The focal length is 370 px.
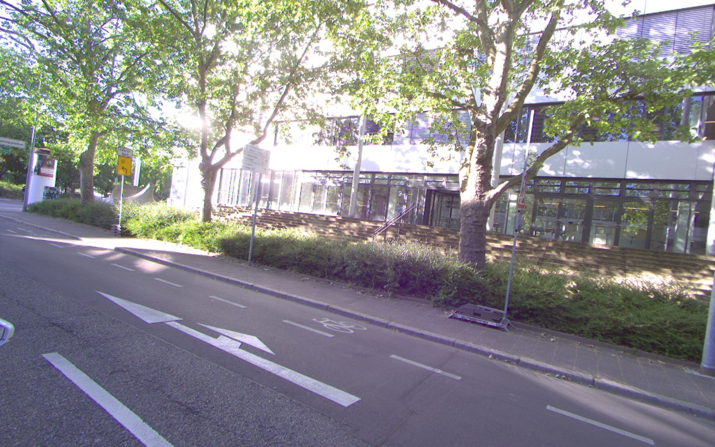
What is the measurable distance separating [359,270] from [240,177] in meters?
25.2

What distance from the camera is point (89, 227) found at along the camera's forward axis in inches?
684

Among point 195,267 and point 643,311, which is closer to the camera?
point 643,311

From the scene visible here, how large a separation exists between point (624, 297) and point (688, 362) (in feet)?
5.37

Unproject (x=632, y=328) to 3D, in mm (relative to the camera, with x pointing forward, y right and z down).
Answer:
(6601, 4910, 1647)

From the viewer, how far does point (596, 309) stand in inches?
282

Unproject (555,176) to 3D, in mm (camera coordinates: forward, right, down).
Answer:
(18697, 9992, -2808)

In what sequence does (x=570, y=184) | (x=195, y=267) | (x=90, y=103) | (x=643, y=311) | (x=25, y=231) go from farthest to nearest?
1. (x=570, y=184)
2. (x=90, y=103)
3. (x=25, y=231)
4. (x=195, y=267)
5. (x=643, y=311)

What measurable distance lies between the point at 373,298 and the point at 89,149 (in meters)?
18.5

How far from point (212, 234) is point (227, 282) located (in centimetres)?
490

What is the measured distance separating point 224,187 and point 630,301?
3175 cm

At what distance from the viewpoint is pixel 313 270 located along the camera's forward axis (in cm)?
1041

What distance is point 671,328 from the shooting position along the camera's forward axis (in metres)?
6.45

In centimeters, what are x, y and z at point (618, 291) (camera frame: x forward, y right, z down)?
(791, 558, 121)

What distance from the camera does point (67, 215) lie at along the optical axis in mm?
18717

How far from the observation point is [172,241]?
13.9 meters

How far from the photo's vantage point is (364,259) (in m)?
9.73

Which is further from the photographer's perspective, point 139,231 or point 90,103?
point 90,103

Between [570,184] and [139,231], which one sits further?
[570,184]

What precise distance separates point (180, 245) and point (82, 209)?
9055 millimetres

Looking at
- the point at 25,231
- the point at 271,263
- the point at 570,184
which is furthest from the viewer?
the point at 570,184

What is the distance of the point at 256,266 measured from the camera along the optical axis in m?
11.4

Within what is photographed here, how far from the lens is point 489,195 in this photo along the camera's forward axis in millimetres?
8620
